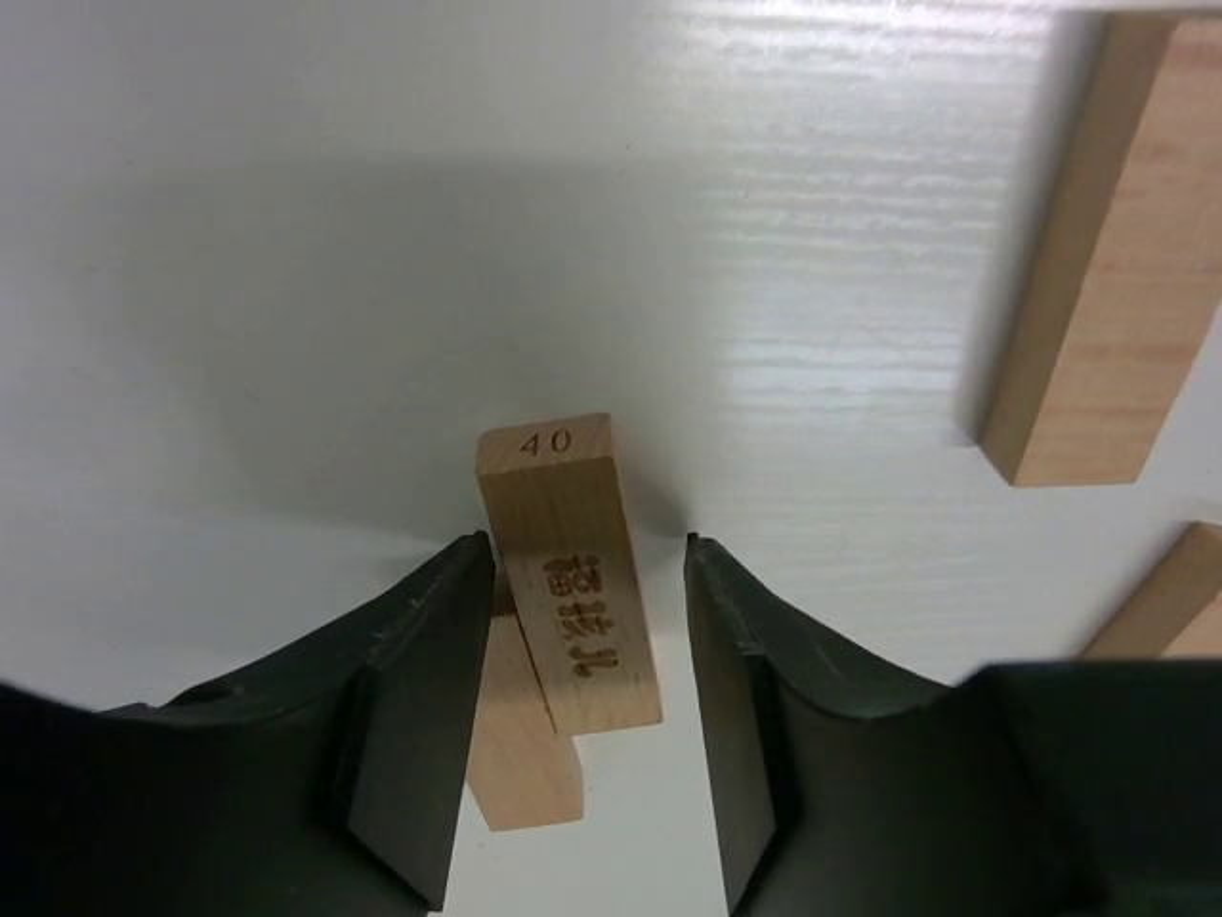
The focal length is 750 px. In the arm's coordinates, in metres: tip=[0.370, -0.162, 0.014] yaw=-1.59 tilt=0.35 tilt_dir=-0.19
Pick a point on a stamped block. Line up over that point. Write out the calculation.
Stamped block: at (569, 583)
Spot straight below the gripper: (584, 552)
Gap right in the image ≈ -0.003 m
Gap up in the image ≈ 0.000 m
Image right, in the arm's axes = (cos(yaw), sin(yaw)) = (cos(-1.59), sin(-1.59)) = (-0.019, -1.000)
Image up, in the arm's axes = (-sin(yaw), cos(yaw)) = (1.000, -0.019)
Move = gap right * image right + gap up * image up = -0.003 * (-0.019, -1.000) + 0.000 * (1.000, -0.019) = (0.000, 0.003) m
Target = tip + move = (0.370, -0.162) + (0.000, 0.003) = (0.370, -0.159) m
Distance to move = sqrt(0.000^2 + 0.003^2) = 0.003 m
Lined up before moving (within 0.02 m)? 0.003 < 0.02, so yes
